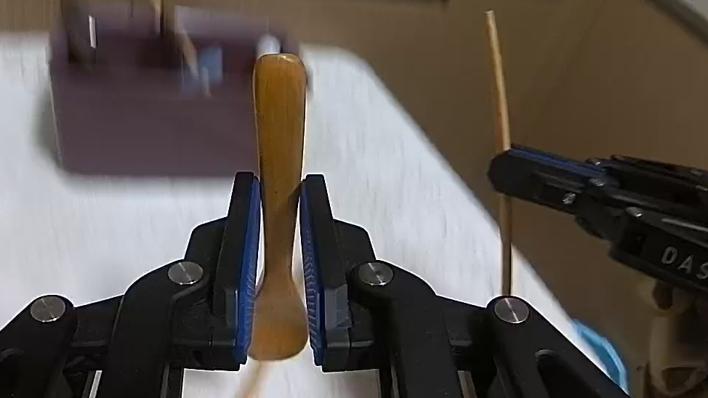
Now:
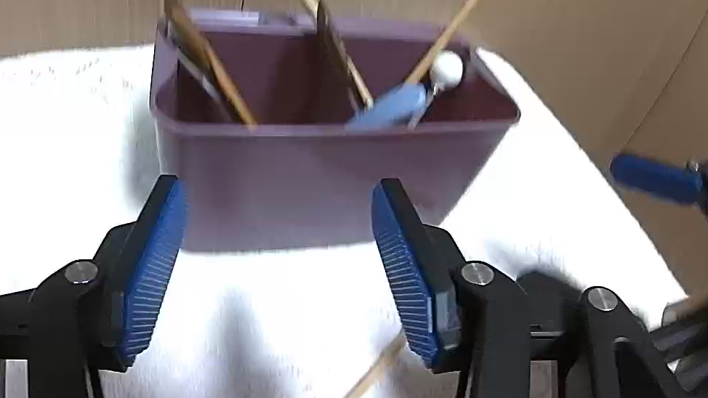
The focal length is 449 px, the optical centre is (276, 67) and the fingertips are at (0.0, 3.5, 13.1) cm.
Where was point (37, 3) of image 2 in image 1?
out of view
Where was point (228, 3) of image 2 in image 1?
[118, 3]
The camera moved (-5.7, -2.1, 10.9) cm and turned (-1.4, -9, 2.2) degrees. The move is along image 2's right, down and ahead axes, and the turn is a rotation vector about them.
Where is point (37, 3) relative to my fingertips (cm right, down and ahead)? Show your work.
In image 1: out of view, so can't triangulate
Estimated depth ≈ 30.1 cm
Right of the camera ≈ -18.0 cm
Down from the camera ≈ -4.8 cm
From the fingertips = (right, down, depth) − fingertips = (-18.0, -4.8, 30.1) − (0.0, 3.5, 13.1) = (-18.0, -8.3, 17.0) cm
Would the fingertips close on that exact spot? no
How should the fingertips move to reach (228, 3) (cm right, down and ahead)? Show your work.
In image 1: (118, 3)
Lens distortion: too large to triangulate
Estimated depth ≈ 35.3 cm
Right of the camera = (x − centre x) × depth / focal length = (228 − 276) × 35.3 / 449 = -3.8 cm
Down from the camera = (y − centre y) × depth / focal length = (3 − 67) × 35.3 / 449 = -5.0 cm
From the fingertips = (right, down, depth) − fingertips = (-3.8, -5.0, 35.3) − (0.0, 3.5, 13.1) = (-3.8, -8.5, 22.2) cm
Would the fingertips close on that exact spot? no
